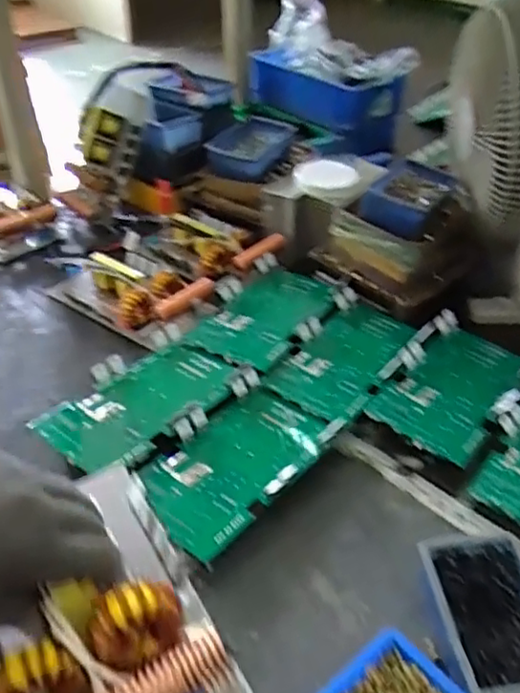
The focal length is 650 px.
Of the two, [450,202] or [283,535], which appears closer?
[283,535]

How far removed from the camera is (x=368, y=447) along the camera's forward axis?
0.769 metres

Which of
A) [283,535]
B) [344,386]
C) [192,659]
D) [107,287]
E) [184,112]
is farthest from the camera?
[184,112]

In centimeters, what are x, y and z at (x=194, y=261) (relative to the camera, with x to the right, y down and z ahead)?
(-10.2, -13.3, 102.1)

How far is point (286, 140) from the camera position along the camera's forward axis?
3.670 ft

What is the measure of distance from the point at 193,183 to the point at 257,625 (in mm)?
764

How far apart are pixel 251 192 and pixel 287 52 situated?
0.563 metres

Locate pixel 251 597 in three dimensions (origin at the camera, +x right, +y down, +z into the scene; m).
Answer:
(-0.007, 0.231, 0.595)

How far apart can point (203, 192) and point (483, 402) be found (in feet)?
1.946

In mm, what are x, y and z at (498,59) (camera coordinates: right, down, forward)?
(338, -405, 911)

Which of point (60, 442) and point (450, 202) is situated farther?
point (450, 202)

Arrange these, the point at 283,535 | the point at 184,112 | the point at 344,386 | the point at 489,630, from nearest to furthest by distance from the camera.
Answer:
the point at 489,630 < the point at 283,535 < the point at 344,386 < the point at 184,112

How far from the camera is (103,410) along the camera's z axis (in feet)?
2.414

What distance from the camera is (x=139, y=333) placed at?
34.66 inches

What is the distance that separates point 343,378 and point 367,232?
0.220m

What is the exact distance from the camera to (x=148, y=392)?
758 millimetres

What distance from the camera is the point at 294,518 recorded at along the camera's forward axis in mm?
682

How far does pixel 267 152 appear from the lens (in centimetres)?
110.4

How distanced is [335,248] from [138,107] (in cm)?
45.1

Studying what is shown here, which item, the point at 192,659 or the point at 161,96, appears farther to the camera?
the point at 161,96

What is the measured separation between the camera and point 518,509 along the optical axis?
2.135 feet

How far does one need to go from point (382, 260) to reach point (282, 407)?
0.282 m

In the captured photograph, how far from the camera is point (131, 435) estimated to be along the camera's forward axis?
0.698m
